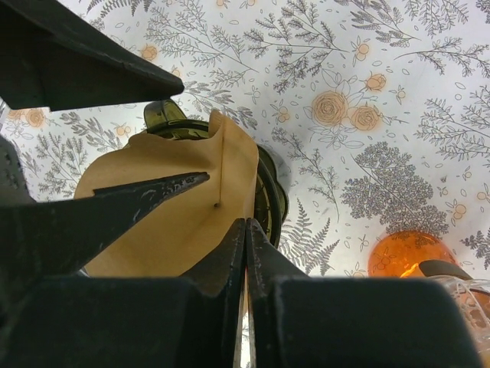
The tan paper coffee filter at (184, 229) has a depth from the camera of 16.5 cm.
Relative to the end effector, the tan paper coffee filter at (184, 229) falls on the left.
